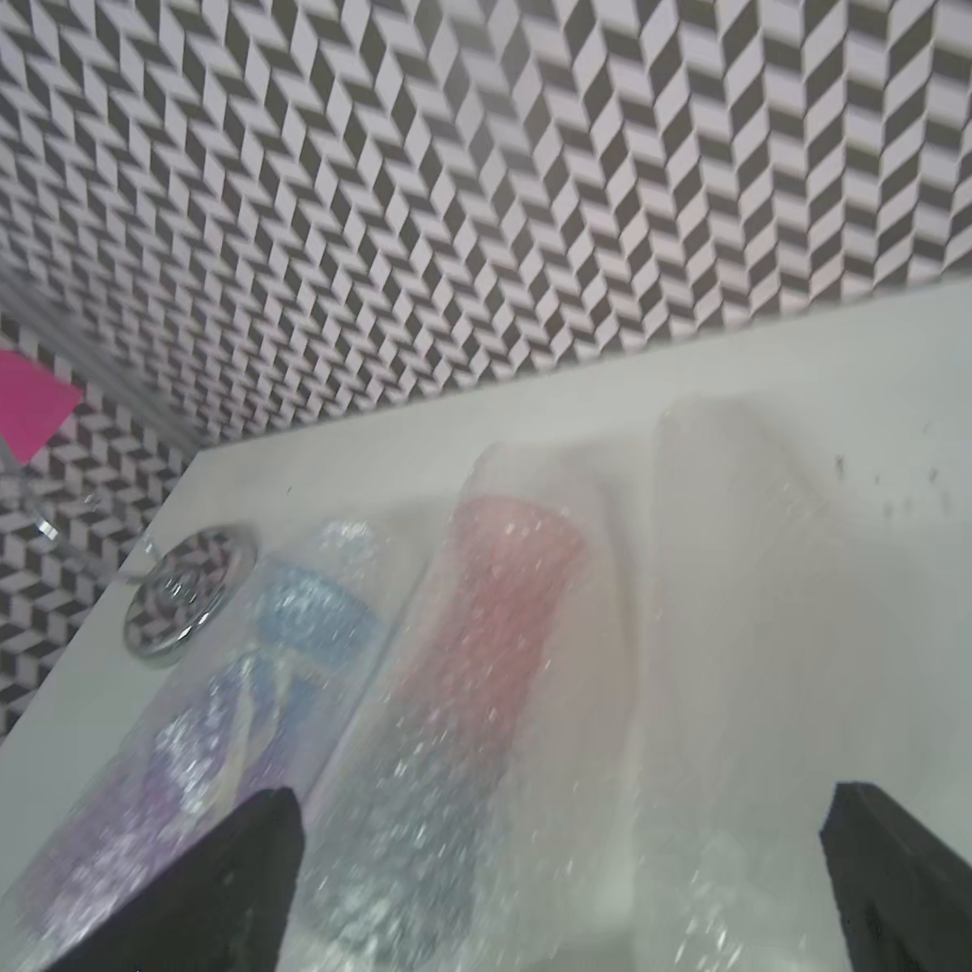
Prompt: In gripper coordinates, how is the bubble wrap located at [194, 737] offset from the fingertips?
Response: 203mm to the left, 191mm down and 179mm forward

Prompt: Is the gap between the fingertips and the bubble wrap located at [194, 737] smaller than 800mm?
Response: yes

